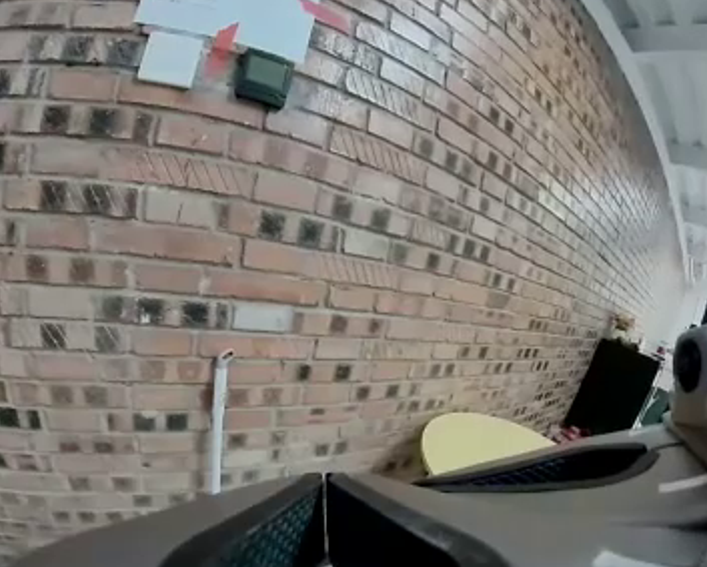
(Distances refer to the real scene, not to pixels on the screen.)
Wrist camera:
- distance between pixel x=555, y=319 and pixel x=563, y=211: 48.1 cm
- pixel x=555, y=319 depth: 125.5 cm
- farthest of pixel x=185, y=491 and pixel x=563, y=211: pixel x=563, y=211
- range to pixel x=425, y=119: 66.6 cm
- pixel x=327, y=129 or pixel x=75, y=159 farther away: pixel x=327, y=129
